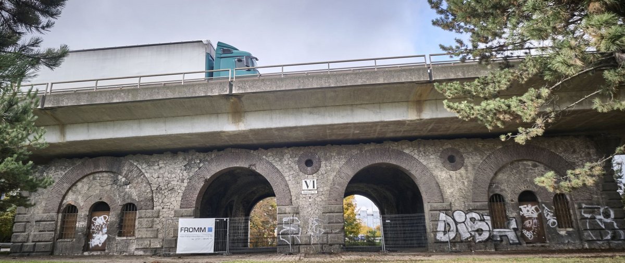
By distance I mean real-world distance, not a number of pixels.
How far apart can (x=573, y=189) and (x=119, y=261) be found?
41.6 ft

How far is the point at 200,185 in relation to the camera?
1426cm

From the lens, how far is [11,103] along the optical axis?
26.0 ft

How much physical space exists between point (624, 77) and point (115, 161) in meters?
16.1

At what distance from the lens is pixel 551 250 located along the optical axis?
1245 cm

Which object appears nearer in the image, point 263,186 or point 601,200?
point 601,200

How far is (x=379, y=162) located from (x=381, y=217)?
2.07 m

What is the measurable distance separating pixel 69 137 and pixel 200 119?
4985mm

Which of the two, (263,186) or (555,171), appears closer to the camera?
(555,171)

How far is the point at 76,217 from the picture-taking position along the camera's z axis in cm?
1469

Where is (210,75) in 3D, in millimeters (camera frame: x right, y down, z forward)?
(-4698, -2558, 17031)

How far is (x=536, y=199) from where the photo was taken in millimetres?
13758

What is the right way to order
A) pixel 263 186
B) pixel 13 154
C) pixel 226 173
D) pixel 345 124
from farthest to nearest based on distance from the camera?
pixel 263 186 > pixel 226 173 > pixel 345 124 > pixel 13 154

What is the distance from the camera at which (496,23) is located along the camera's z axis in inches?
334

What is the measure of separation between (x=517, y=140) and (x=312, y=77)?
6192 mm

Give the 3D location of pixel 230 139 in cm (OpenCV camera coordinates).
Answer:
(-304, 31, 1375)

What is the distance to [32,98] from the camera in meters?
8.62

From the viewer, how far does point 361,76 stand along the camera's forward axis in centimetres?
1177

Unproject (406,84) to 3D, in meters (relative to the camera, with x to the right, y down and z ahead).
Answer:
(2.98, -1.50, 11.77)

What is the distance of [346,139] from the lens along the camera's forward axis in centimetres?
1423

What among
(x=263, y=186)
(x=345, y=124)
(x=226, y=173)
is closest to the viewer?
(x=345, y=124)

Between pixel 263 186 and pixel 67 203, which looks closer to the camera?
pixel 67 203

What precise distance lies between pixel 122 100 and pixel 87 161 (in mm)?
4541
